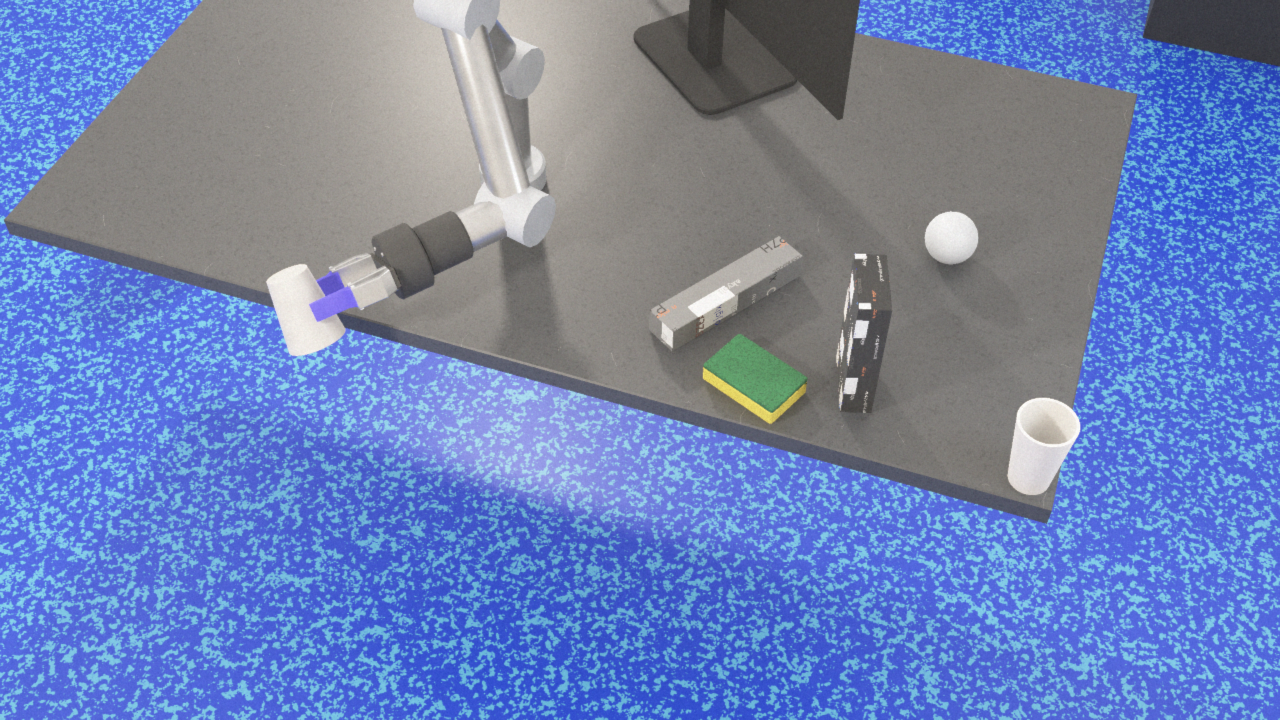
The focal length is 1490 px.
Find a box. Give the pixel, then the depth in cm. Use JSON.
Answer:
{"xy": [863, 332], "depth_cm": 165.3}

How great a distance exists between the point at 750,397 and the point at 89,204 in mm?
923

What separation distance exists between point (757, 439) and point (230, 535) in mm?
1158

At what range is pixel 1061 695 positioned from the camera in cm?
235.9

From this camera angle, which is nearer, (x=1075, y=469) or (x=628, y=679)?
(x=628, y=679)

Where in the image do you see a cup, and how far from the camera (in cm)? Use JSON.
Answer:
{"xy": [1035, 456], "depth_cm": 162.4}

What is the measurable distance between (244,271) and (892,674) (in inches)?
46.98

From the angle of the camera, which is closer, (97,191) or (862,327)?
(862,327)

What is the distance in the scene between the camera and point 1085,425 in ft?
8.906

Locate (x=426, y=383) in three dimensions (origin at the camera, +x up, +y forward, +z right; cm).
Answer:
(-4.3, 276.2, -39.4)

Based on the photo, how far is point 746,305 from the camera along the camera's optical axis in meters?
1.865

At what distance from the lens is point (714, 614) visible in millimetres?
2448

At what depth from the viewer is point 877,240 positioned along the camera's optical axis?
1950 mm

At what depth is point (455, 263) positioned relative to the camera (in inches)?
69.40

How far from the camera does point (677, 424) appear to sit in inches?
106.52

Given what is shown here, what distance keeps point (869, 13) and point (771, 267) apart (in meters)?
1.833

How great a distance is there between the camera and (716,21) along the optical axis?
6.896 feet

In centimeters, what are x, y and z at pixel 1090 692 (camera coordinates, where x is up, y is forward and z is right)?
(-52.6, 236.3, 71.2)
